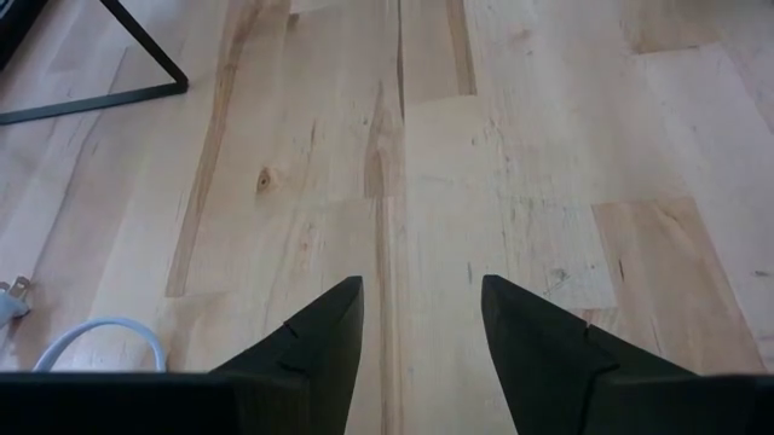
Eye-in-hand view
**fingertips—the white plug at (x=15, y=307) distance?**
24 centimeters

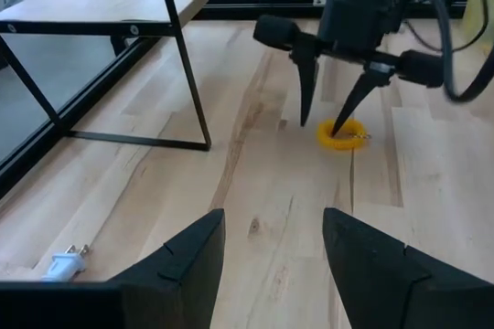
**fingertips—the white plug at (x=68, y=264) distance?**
21 centimeters

